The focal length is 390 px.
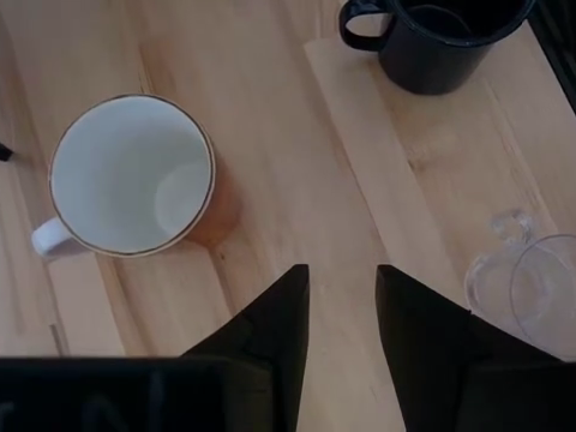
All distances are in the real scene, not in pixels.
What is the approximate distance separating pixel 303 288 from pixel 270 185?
248 millimetres

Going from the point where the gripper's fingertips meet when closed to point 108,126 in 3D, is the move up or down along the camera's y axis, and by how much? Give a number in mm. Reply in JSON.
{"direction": "up", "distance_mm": 71}

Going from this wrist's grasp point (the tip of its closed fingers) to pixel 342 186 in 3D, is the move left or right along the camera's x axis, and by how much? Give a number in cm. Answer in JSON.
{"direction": "right", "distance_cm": 2.9}

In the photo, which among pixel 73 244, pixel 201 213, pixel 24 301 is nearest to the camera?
pixel 201 213

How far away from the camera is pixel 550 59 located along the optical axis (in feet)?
1.070

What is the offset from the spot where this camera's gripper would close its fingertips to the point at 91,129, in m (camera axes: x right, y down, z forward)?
(-0.128, -0.069, 0.119)

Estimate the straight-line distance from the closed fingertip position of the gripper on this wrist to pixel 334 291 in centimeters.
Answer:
21.1

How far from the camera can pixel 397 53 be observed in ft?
0.979

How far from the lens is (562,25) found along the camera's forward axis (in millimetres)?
324

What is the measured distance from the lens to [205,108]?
0.348 meters

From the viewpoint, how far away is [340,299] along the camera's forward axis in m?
0.313

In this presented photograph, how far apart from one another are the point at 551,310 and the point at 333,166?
0.212m

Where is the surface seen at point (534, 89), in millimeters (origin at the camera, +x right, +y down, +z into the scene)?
(215, -111, 324)

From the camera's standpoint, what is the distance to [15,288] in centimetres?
33.9

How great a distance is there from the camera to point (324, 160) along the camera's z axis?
1.087ft

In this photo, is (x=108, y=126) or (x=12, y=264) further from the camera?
(x=12, y=264)

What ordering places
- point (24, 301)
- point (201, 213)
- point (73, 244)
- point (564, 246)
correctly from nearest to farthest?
point (201, 213) → point (73, 244) → point (564, 246) → point (24, 301)

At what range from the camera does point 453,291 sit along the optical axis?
0.306 metres

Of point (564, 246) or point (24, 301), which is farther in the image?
point (24, 301)

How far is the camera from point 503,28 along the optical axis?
0.799 feet

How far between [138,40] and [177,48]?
0.037m

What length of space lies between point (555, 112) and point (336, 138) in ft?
0.625

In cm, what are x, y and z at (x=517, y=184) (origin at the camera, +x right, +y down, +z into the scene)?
(19.3, -2.7, 31.3)

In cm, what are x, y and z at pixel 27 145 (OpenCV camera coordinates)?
(-23.1, -6.2, 35.8)

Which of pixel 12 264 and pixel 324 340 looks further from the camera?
pixel 12 264

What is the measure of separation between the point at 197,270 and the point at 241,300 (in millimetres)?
45
